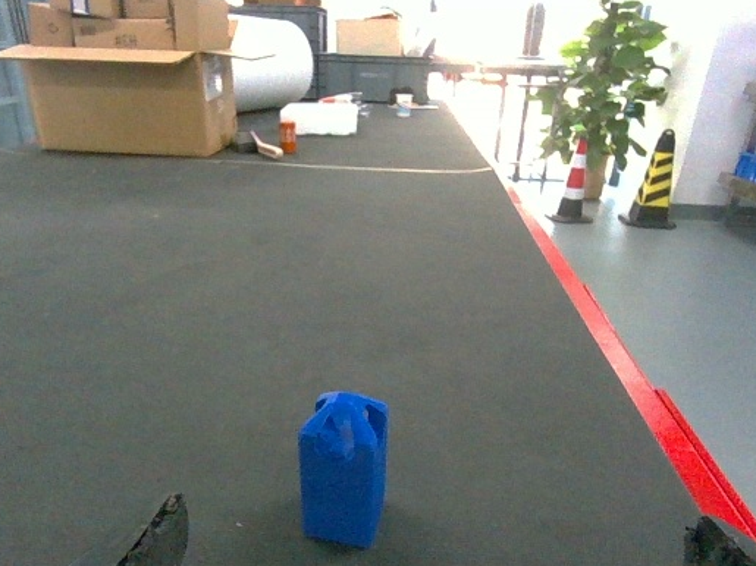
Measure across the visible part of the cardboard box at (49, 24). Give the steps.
True size ≈ 9.8 cm
Edge pixels: (30, 24), (71, 24)
Size in pixels = 71 - 30 = 41 px
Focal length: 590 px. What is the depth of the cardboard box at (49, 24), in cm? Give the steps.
Distance = focal length · true size / size in pixels = 590 · 9.8 / 41 = 141.0 cm
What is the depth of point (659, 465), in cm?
44.3
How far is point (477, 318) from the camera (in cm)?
68.2
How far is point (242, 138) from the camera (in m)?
1.57
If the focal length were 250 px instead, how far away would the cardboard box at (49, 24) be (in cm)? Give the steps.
Distance = focal length · true size / size in pixels = 250 · 9.8 / 41 = 59.8 cm
